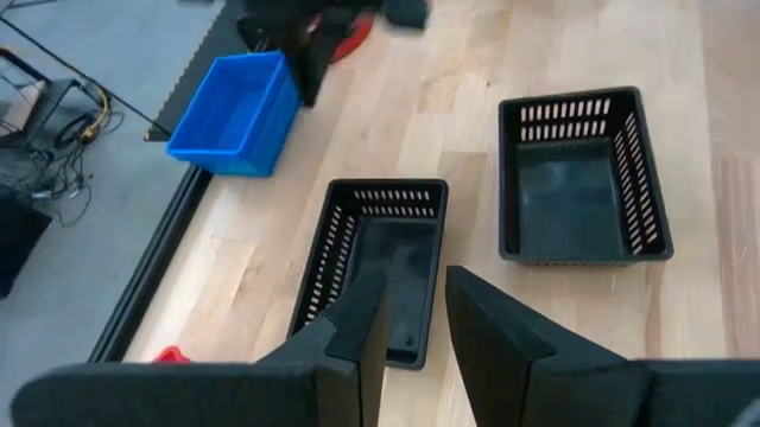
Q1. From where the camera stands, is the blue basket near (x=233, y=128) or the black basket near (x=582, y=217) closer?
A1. Going with the black basket.

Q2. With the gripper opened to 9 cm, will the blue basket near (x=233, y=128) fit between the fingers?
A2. no

